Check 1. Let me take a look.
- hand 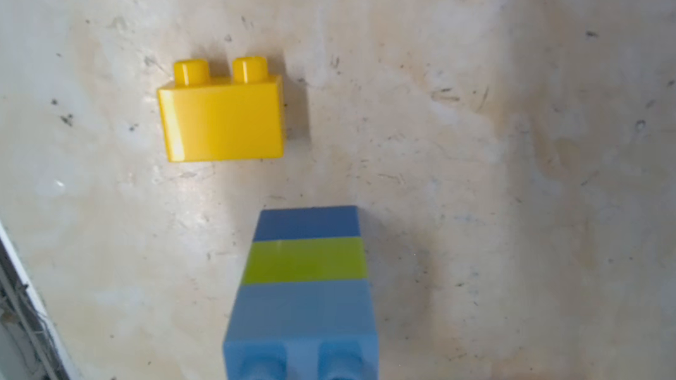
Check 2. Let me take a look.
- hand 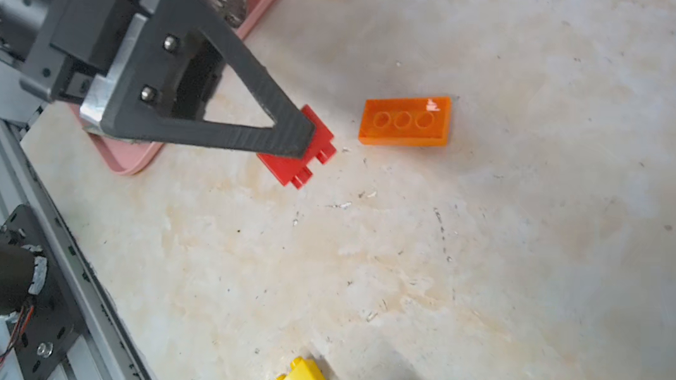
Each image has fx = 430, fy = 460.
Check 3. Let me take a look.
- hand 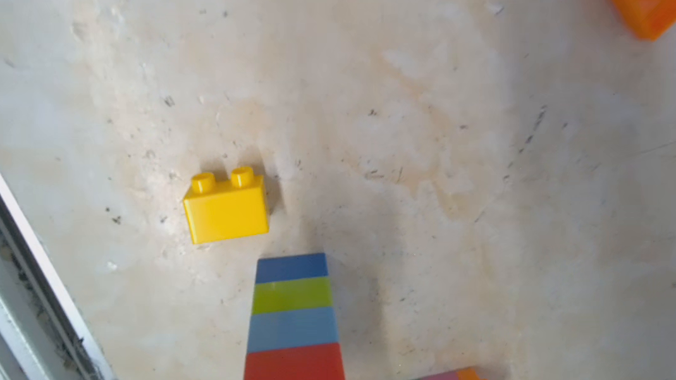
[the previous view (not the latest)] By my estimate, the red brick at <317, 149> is 7.4 inches from the camera.
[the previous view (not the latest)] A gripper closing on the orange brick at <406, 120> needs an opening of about 1.3 inches.
